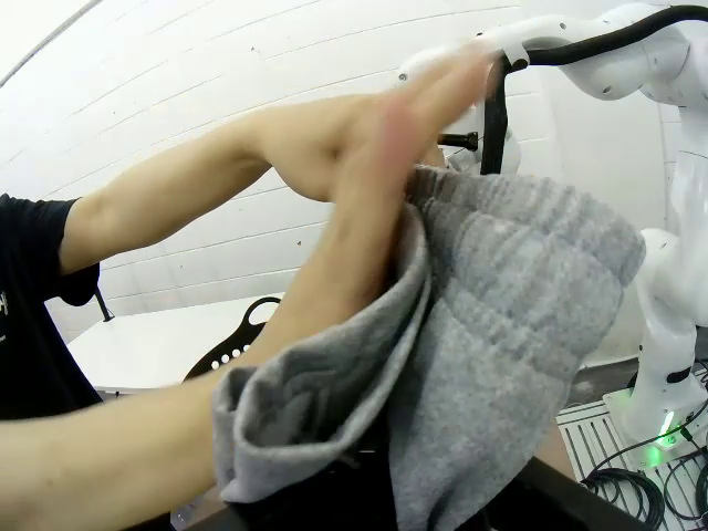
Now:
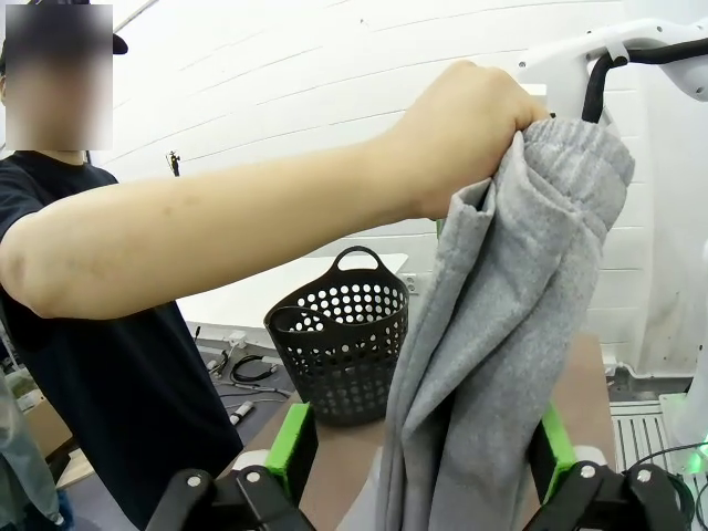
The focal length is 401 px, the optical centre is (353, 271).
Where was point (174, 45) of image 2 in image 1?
[66, 89]
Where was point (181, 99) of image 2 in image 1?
[76, 145]
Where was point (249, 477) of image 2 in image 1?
on the gripper
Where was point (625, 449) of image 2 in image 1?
[579, 457]
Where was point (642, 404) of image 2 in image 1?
[586, 407]
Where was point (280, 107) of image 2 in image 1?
[175, 146]
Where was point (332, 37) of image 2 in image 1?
[223, 68]
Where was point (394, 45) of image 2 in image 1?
[287, 72]
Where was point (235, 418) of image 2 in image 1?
hidden
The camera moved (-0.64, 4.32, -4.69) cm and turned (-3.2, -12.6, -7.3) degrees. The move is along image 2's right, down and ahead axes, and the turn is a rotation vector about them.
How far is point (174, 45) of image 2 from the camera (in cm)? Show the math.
Match in image 1: (66, 89)
Lens distortion: too large to triangulate
Depth ~ 193.9 cm
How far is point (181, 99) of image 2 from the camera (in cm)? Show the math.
Match in image 1: (76, 145)
Lens distortion: too large to triangulate
Depth ~ 206.3 cm
